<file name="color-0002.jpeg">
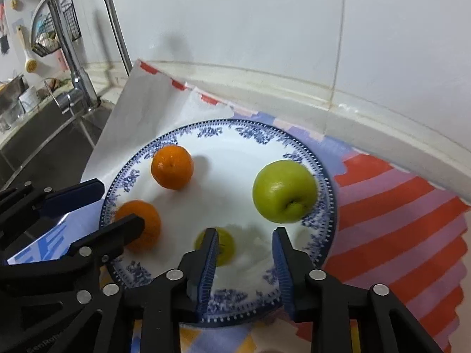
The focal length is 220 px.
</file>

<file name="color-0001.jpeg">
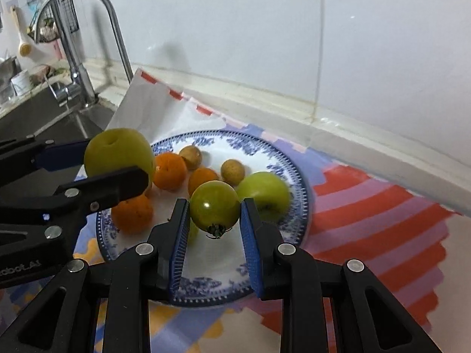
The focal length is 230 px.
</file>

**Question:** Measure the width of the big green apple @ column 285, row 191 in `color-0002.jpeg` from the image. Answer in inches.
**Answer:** 2.0

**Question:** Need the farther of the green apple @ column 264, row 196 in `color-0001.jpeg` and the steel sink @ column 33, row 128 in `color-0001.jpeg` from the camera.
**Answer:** steel sink

